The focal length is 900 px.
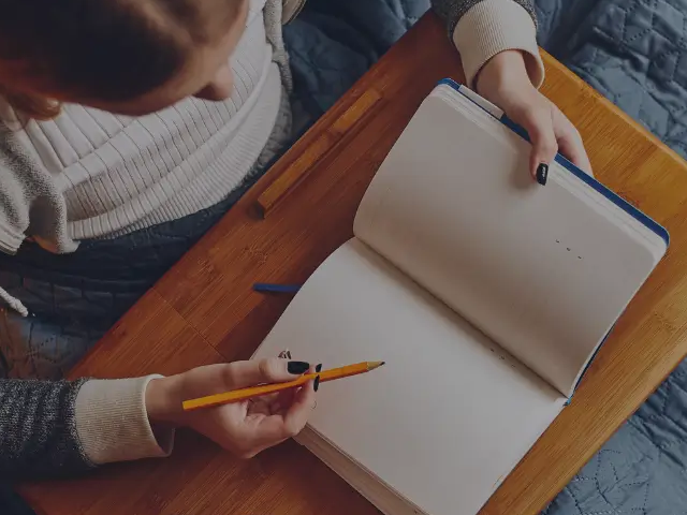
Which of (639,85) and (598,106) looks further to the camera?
(639,85)

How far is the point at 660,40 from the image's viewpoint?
95cm

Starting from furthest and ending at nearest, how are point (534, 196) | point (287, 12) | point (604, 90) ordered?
point (604, 90), point (287, 12), point (534, 196)

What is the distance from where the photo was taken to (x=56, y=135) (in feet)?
2.13

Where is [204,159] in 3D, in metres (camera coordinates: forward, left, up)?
(0.79, 0.12, 0.09)

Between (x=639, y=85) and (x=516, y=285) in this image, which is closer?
(x=516, y=285)

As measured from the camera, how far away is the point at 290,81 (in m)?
0.88

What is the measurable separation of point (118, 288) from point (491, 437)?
39 centimetres

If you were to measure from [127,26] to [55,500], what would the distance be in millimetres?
400

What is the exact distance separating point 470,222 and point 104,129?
0.93 ft

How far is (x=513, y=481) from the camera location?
67 centimetres

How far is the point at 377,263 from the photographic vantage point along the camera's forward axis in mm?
713

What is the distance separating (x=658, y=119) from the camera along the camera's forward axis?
0.96m

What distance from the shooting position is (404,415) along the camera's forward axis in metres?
0.66

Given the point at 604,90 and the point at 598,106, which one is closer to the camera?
the point at 598,106

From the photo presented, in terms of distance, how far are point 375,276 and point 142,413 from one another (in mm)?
206

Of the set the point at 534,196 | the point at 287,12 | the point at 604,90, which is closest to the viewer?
the point at 534,196

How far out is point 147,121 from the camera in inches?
28.0

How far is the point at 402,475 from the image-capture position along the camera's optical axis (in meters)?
0.65

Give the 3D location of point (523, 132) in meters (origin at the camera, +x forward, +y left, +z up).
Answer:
(0.67, -0.13, 0.09)

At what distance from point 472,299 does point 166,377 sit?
0.81ft

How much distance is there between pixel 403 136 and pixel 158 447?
0.98 ft

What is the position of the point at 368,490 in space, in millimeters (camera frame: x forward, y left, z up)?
(672, -19, -174)
